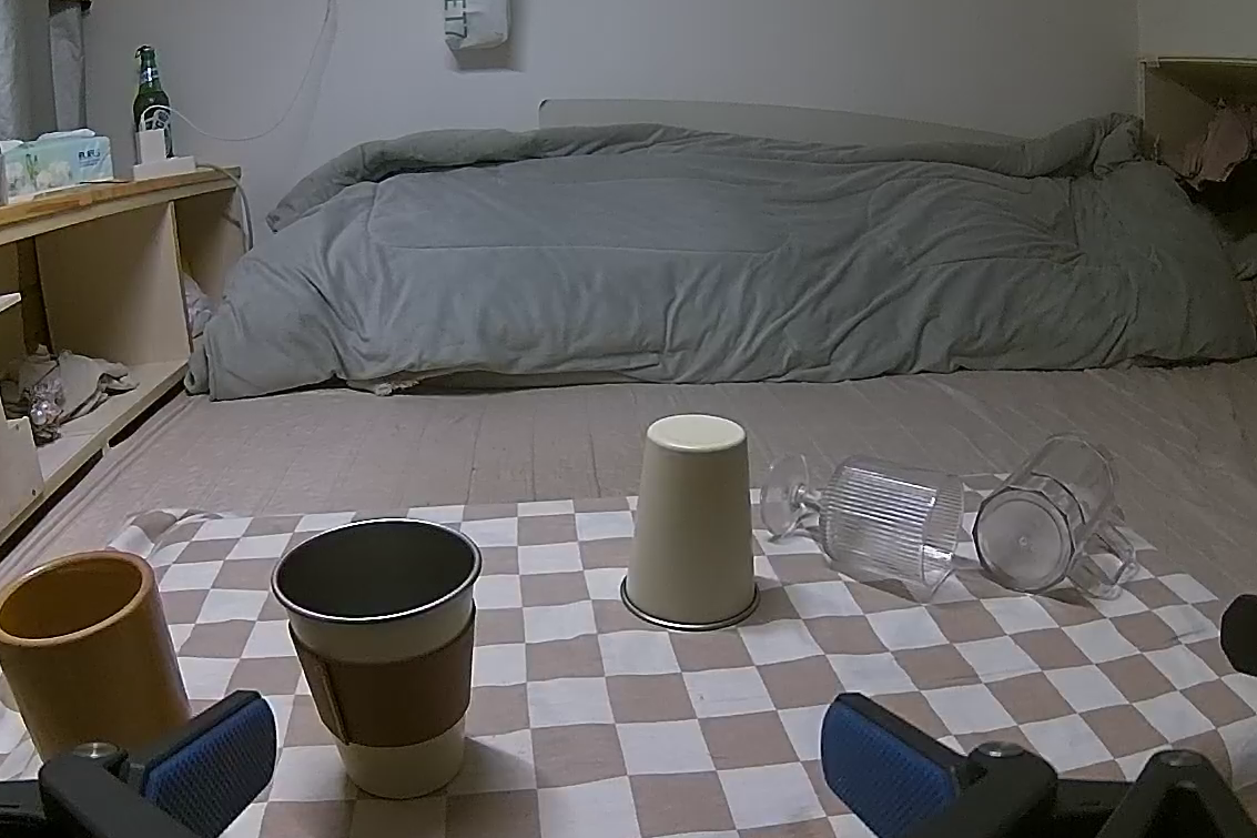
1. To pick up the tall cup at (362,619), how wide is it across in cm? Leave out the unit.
6.9
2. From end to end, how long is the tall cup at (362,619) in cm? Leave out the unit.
11.8
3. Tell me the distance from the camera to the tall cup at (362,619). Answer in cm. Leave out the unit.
29.2
